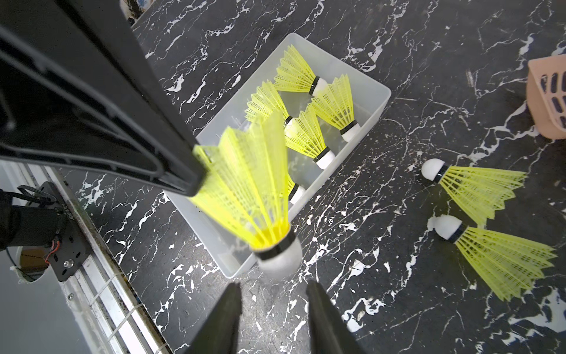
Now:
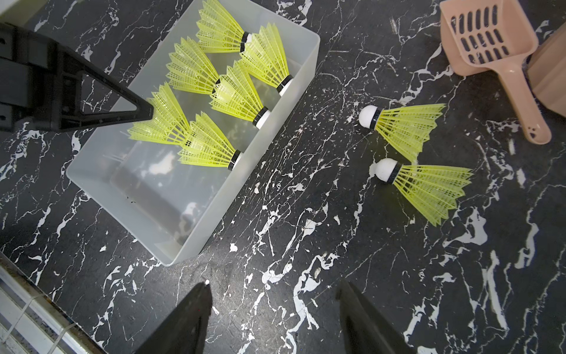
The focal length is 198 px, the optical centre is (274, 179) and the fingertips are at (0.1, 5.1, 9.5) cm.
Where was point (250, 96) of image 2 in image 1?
[316, 137]
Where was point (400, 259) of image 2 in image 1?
[454, 324]
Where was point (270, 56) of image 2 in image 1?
[339, 103]
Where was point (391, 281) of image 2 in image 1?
[441, 346]
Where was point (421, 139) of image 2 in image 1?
[493, 206]
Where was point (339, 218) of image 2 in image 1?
[389, 266]
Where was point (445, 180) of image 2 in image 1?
[520, 256]
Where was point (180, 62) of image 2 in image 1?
[259, 101]
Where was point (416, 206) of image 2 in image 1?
[480, 273]
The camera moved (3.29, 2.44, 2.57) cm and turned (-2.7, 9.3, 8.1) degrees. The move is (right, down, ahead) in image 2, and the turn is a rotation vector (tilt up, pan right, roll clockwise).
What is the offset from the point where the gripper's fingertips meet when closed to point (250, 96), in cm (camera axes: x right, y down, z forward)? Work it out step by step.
In image 1: (316, 137)
Lens distortion: small, but non-square pixels can throw off triangulation
Depth by eye ≈ 23.8 cm
Right of the camera ≈ -2.9 cm
Down from the camera ≈ -9.3 cm
Offset = (right, down, depth) - fingertips = (-2.9, -9.3, 23.8) - (0.1, 5.1, 9.5) = (-3.0, -14.4, 14.3) cm
Between the fingers? no
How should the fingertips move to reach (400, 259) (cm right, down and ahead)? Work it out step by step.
In image 1: (454, 324)
Lens distortion: small, but non-square pixels can throw off triangulation
Depth by eye ≈ 23.1 cm
Right of the camera ≈ 14.7 cm
Down from the camera ≈ 8.7 cm
Offset = (right, down, depth) - fingertips = (14.7, 8.7, 23.1) - (0.1, 5.1, 9.5) = (14.6, 3.6, 13.6) cm
Between the fingers? no
